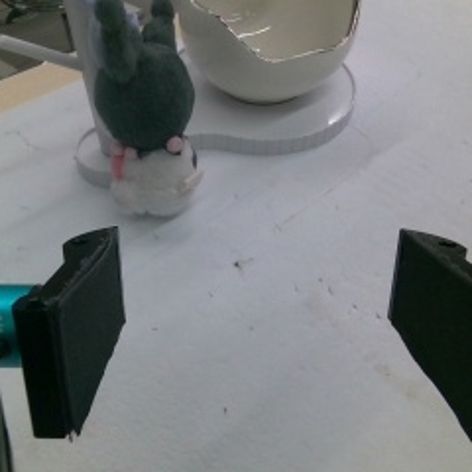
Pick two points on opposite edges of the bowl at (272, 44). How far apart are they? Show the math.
Real size ~ 11.6 cm
Edge pixels: (189, 52), (347, 52)
Size in the image = 347 - 189 = 158 px
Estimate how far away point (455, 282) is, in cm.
8.4
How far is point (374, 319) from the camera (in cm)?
24.6
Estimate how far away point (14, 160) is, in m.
0.324
